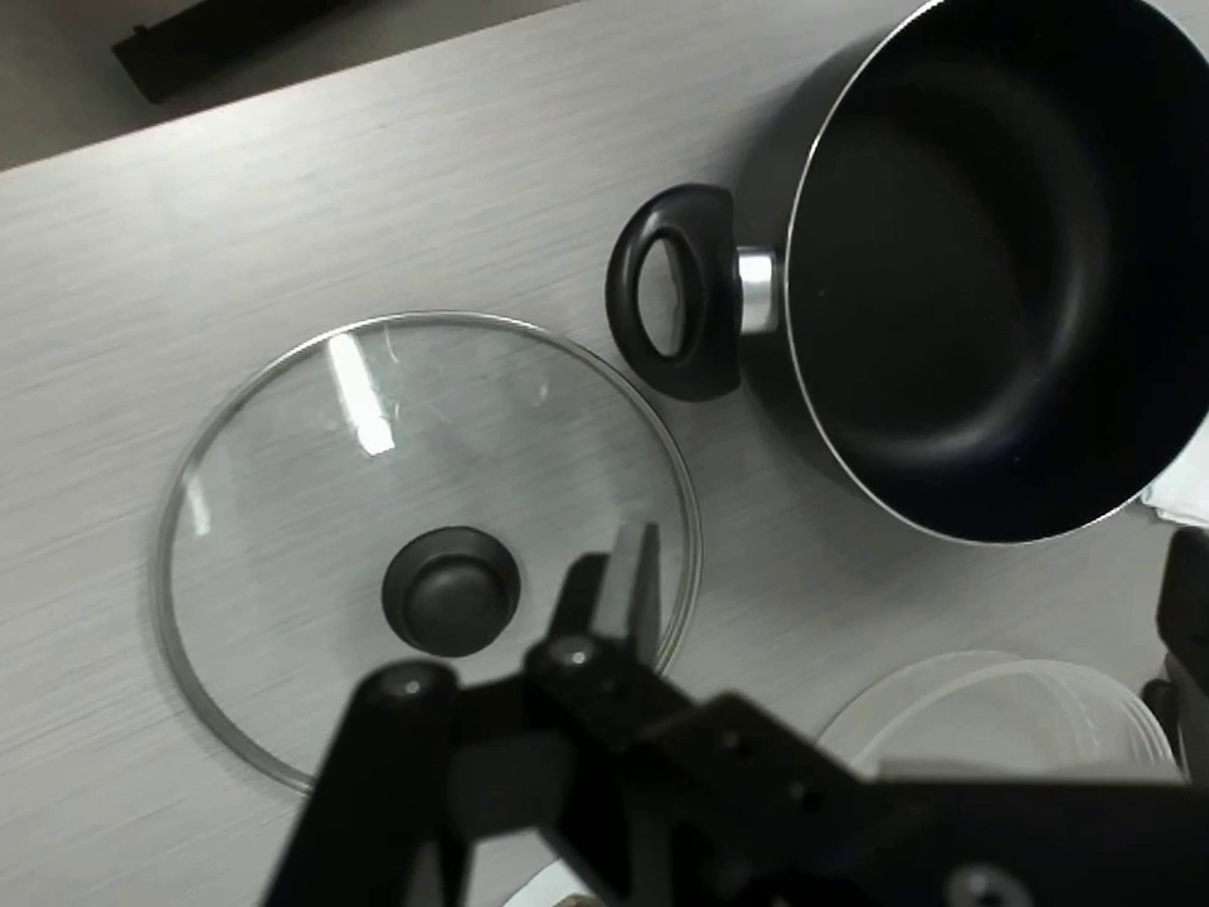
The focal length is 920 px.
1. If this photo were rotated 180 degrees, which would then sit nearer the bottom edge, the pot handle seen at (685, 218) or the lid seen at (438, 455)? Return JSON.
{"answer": "the pot handle"}
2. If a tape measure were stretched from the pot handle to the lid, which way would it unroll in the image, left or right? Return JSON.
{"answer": "left"}
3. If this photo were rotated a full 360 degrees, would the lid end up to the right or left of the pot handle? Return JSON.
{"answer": "left"}
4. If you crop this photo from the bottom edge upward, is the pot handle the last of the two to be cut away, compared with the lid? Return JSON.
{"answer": "yes"}
